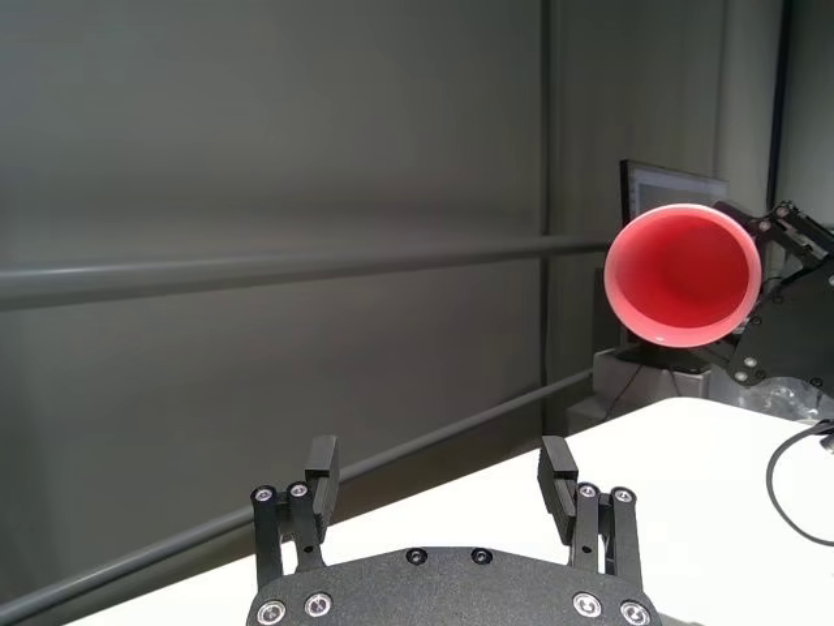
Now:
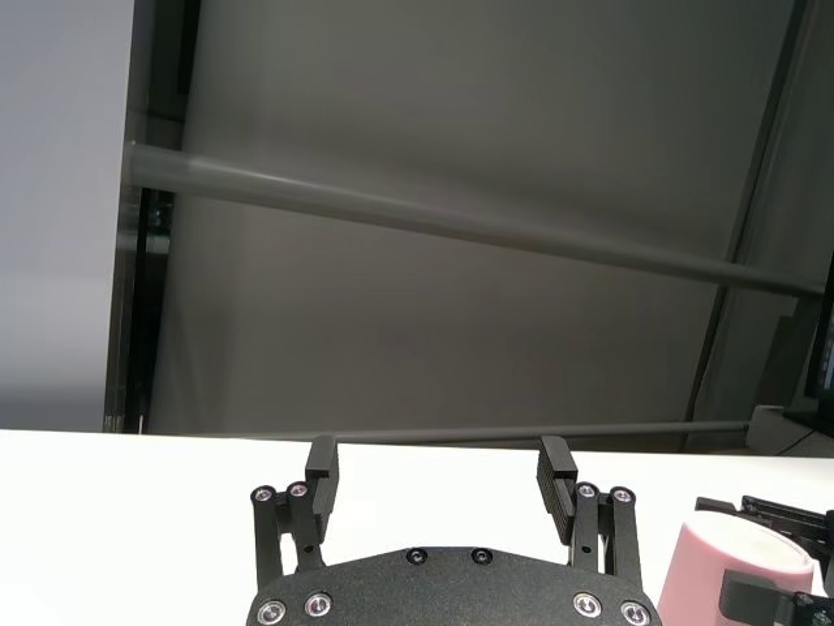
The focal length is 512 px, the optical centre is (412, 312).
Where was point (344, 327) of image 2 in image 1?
[183, 400]
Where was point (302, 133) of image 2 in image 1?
[70, 197]
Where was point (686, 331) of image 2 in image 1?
[523, 302]
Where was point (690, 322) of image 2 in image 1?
[524, 293]
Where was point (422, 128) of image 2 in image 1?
[217, 164]
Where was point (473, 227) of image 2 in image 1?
[297, 267]
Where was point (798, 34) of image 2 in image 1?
[550, 19]
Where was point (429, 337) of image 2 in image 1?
[281, 381]
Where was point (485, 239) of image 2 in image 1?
[313, 275]
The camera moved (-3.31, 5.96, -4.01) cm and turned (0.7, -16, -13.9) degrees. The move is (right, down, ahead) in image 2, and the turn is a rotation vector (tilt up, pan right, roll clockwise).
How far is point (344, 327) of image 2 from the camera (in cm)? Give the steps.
Same point in image 1: (183, 400)
Lens distortion: small
With the camera's turn undone = (183, 400) rotated by (-0.7, 16, 13.9) degrees = (324, 362)
Parallax in y = 362 - 327 = 35 px
Pixels from centre = 362 - 312 = 50 px
Depth = (focal length · move down - pixels from centre · move ahead) / parallax = (512 · 5.96 - 50 · (-4.01)) / 35 = (3051.52 - (-200.5)) / 35 = 3252.02 / 35 = 92.9 cm
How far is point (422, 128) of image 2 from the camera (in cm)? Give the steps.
Same point in image 1: (217, 164)
Lens distortion: small
With the camera's turn undone = (217, 164) rotated by (-0.7, 16, 13.9) degrees = (405, 155)
Parallax in y = 155 - 128 = 27 px
Pixels from centre = 155 - 312 = -157 px
Depth = (focal length · move down - pixels from centre · move ahead) / parallax = (512 · 5.96 - (-157) · (-4.01)) / 27 = (3051.52 - 629.57) / 27 = 2421.95 / 27 = 89.7 cm
